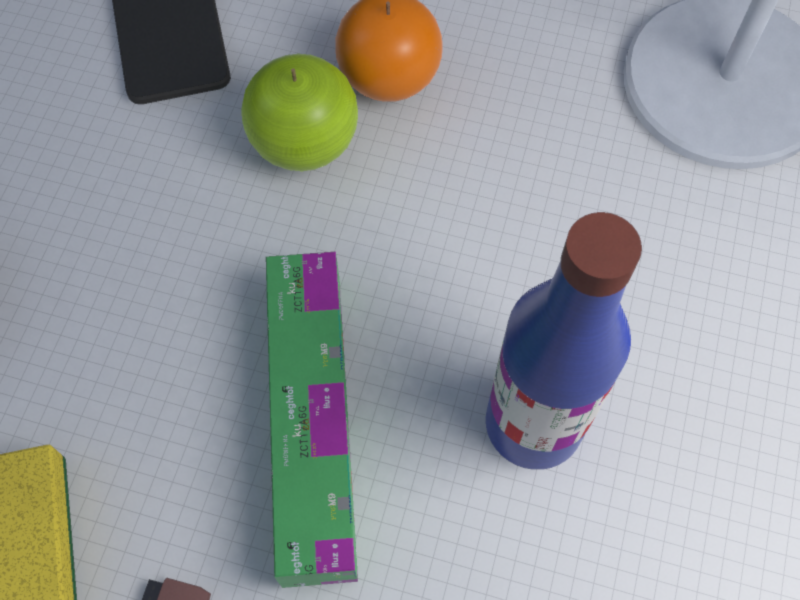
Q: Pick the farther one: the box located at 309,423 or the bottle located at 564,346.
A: the box
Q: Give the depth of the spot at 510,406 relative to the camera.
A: 521 mm
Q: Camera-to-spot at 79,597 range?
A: 563 mm
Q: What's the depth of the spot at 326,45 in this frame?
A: 725 mm
